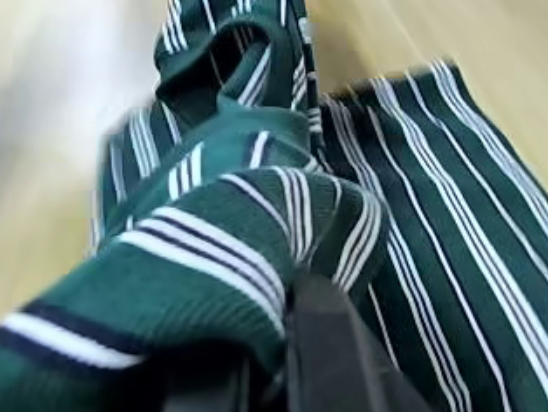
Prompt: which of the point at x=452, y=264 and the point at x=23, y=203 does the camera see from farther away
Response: Of the point at x=452, y=264 and the point at x=23, y=203, the one with the larger depth is the point at x=23, y=203.

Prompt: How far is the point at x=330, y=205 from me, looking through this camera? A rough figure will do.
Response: The camera sees the point at x=330, y=205 at a depth of 4 inches.

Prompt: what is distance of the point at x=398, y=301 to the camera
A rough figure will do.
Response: The depth at the point at x=398, y=301 is 9 inches.

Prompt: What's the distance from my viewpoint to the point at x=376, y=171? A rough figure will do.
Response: As far as I can tell, the point at x=376, y=171 is 11 inches from the camera.

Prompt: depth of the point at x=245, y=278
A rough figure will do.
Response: In this image, the depth of the point at x=245, y=278 is roughly 3 inches.

